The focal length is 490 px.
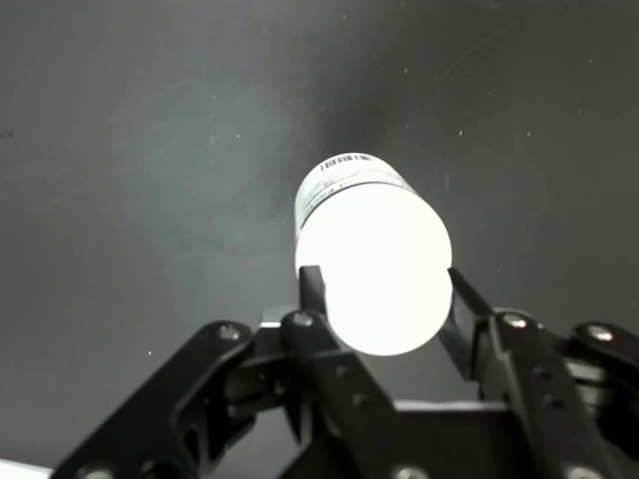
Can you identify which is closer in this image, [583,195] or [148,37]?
[148,37]

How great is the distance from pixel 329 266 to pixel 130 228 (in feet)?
0.77

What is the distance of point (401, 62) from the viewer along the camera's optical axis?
32.3 cm

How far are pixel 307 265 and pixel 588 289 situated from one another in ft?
0.94

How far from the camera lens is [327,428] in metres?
0.09

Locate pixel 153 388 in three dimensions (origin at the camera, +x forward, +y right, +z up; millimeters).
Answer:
(96, -33, -30)

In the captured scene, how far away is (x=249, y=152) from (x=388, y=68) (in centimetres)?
10.8

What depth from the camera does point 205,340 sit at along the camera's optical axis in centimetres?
11.3

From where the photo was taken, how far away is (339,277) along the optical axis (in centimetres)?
15.9

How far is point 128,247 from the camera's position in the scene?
35.0 centimetres

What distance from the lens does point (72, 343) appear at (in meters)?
0.37

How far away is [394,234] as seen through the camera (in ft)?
0.52

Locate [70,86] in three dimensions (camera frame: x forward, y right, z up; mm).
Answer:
(323, -169, 104)

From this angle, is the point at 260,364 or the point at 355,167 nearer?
the point at 260,364

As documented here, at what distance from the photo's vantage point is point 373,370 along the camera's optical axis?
383 millimetres

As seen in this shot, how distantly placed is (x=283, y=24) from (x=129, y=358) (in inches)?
10.70

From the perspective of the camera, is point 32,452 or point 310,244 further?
point 32,452
